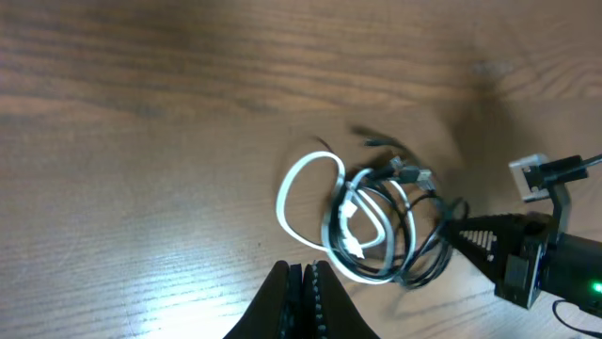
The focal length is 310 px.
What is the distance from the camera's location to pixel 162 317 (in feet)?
0.79

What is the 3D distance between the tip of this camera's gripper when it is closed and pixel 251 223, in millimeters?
182

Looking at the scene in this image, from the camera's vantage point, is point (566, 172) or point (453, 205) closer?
point (566, 172)

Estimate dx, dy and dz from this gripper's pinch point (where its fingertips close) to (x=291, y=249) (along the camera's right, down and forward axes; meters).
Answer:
(-0.010, 0.040, 0.192)

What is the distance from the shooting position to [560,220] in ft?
0.87

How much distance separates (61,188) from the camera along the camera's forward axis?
21.4 cm

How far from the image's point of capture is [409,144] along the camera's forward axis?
1.144ft

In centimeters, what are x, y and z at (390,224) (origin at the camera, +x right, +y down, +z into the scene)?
(9.6, 6.0, 33.6)

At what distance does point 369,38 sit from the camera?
326 mm

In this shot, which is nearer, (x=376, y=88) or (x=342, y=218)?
(x=342, y=218)

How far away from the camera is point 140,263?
0.23m

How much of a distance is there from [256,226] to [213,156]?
0.07 meters

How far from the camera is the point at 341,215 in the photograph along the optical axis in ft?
0.99

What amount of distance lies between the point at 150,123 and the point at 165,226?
8.2cm

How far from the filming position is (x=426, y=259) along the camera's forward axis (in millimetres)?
357

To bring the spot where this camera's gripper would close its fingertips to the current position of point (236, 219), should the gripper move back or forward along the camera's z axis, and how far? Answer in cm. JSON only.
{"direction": "forward", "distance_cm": 17.1}

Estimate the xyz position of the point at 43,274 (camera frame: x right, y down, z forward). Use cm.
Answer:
(-18.0, 7.2, 21.0)

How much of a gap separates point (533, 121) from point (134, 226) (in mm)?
532

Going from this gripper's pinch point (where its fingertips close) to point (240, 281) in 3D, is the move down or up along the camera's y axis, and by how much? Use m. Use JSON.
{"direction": "down", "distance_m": 0.063}

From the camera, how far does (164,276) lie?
242mm

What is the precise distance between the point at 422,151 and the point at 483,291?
212 mm

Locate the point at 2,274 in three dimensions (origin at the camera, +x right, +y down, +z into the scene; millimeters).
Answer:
(-200, 69, 201)

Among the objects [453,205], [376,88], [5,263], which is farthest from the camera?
[453,205]

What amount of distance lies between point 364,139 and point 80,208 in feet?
0.84

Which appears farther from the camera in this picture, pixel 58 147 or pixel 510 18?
pixel 510 18

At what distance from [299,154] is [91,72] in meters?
0.18

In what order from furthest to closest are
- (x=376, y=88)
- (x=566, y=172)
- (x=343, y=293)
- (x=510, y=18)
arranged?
(x=510, y=18)
(x=376, y=88)
(x=566, y=172)
(x=343, y=293)
